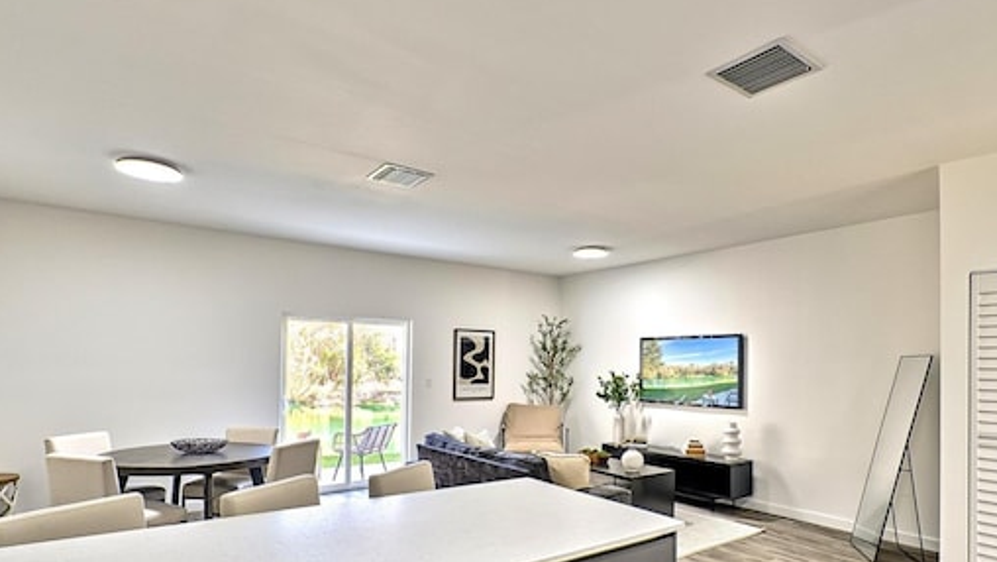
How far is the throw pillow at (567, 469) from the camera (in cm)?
409.8
